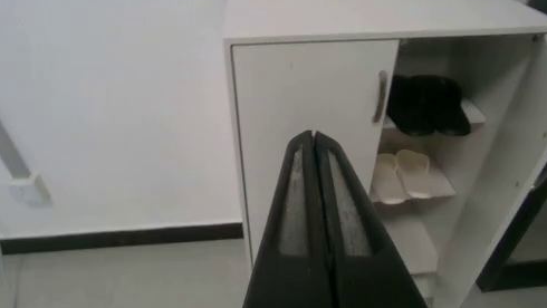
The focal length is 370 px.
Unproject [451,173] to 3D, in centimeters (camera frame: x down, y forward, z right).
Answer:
(4.4, 81.7, 40.3)

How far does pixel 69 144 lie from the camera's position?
2.854 feet

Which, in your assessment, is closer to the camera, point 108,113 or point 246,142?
point 246,142

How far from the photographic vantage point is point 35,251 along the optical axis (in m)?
1.078

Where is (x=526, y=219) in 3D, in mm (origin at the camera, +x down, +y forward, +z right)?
(142, 773, 548)

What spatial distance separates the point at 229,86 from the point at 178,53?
31.0cm

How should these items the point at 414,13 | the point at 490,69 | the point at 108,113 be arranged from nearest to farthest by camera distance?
the point at 414,13, the point at 490,69, the point at 108,113

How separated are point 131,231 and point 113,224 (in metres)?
0.052

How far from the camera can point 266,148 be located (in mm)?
585

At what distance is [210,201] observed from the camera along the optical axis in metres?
1.026

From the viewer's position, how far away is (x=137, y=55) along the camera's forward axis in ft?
2.468

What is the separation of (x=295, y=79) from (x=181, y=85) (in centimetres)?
36.7

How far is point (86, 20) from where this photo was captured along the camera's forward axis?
70.4 cm

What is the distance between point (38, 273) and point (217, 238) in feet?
1.656

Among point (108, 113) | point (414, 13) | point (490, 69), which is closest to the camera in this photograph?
point (414, 13)

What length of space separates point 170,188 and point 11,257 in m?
0.544

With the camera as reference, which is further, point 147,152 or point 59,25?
point 147,152

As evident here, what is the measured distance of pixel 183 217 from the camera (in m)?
1.052

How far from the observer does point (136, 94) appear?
804mm

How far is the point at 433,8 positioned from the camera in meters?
0.558

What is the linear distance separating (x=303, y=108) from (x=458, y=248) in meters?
0.541

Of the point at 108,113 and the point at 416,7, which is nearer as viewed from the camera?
the point at 416,7

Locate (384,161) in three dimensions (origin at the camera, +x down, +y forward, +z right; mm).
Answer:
(17, 850, 259)
